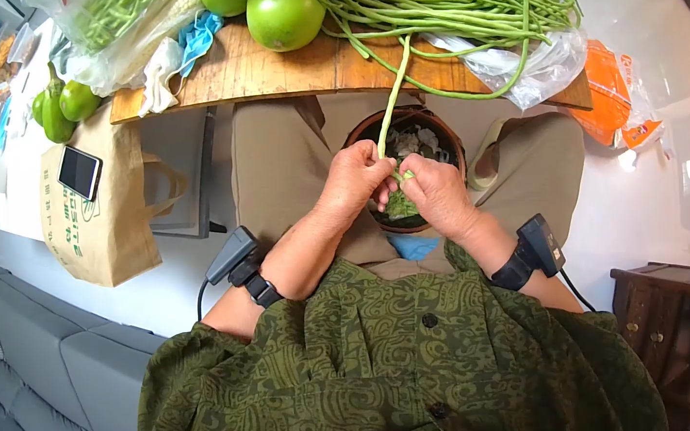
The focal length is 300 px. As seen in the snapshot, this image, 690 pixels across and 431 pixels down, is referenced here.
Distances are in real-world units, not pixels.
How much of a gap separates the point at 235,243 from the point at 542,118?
1.570 feet

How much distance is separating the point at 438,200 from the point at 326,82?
189mm

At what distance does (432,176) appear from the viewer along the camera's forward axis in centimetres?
31.8

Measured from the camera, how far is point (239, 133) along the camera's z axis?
37.2cm

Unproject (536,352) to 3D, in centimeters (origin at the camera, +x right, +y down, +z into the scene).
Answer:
(14.2, 10.5, 17.2)

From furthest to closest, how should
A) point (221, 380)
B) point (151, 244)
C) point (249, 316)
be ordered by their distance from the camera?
1. point (151, 244)
2. point (249, 316)
3. point (221, 380)

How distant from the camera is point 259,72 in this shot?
334 mm

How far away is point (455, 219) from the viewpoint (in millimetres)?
315

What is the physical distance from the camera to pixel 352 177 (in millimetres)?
320

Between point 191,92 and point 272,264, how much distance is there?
0.255 meters

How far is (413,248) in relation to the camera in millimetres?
441

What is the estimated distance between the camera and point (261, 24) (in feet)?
0.848

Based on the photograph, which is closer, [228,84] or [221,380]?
[221,380]

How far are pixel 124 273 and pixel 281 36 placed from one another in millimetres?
470

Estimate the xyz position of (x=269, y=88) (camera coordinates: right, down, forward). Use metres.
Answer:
(-0.094, -0.155, 0.334)

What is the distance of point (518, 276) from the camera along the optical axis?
11.53 inches

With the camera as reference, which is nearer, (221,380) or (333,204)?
(221,380)

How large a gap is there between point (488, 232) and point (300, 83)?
282 mm

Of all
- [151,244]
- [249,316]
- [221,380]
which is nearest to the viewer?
[221,380]

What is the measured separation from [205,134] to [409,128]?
1.740 ft

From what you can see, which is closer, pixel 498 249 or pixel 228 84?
pixel 498 249

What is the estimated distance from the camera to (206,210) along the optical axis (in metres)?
0.749

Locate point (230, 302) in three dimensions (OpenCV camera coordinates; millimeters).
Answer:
(-125, 96, 301)
